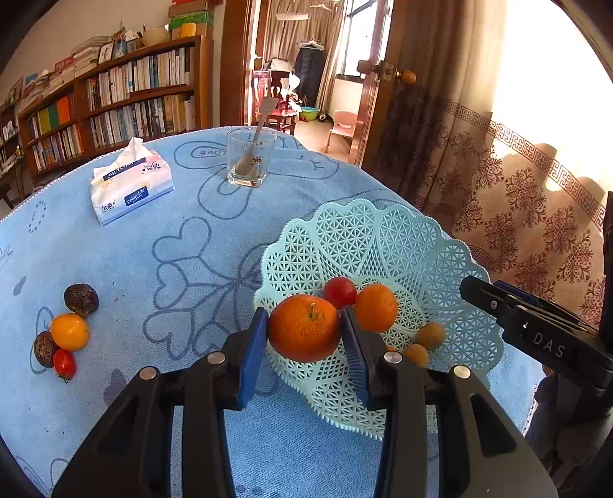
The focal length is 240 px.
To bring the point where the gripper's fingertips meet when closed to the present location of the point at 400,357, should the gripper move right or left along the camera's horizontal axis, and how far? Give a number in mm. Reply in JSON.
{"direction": "right", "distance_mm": 35}

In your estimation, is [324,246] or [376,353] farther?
[324,246]

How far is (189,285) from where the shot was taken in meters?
0.204

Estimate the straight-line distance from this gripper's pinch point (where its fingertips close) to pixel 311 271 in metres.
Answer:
0.086

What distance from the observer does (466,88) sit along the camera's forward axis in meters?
0.493

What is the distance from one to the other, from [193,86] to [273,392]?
1210 millimetres

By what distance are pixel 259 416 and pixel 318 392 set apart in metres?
0.051

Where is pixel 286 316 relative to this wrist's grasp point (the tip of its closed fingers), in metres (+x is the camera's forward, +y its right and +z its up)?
(-0.022, -0.008, 0.004)

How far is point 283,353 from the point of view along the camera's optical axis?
4.29 inches

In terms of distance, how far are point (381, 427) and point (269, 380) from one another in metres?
0.089

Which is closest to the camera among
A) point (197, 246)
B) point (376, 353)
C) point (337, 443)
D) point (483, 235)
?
point (376, 353)

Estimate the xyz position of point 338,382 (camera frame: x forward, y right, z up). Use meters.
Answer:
(0.154, 0.026, -0.096)

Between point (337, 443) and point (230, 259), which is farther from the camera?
point (230, 259)

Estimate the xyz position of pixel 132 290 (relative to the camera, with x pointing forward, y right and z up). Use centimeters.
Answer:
(18.7, -17.0, -3.8)

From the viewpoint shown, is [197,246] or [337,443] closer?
[337,443]

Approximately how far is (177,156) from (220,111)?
1002mm

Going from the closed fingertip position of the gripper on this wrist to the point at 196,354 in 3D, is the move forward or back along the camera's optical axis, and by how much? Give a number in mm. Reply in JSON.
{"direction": "forward", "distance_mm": 31}

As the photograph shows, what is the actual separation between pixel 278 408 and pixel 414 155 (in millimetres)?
1063

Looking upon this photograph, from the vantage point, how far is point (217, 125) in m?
1.169

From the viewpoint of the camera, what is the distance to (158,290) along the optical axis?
19.3cm

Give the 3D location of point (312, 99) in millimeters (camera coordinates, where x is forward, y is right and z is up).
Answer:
(3836, 167, 2932)

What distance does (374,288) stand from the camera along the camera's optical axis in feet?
0.617

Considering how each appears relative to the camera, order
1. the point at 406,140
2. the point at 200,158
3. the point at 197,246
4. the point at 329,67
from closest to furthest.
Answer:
the point at 197,246 < the point at 200,158 < the point at 406,140 < the point at 329,67

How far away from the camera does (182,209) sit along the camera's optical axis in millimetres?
272

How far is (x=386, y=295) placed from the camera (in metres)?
0.182

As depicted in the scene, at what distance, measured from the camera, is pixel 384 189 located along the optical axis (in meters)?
0.330

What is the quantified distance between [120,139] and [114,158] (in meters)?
1.047
